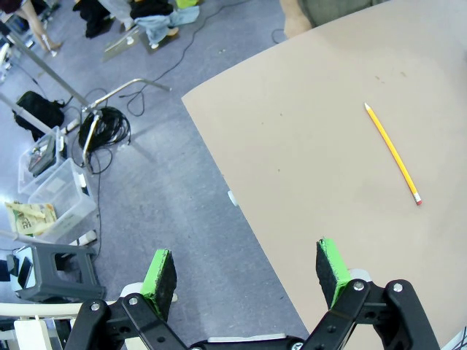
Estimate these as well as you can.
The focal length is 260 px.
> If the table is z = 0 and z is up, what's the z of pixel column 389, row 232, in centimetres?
around 0.0 centimetres
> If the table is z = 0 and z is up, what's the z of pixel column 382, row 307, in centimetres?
around 25.4 centimetres
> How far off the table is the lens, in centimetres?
around 36.0 centimetres
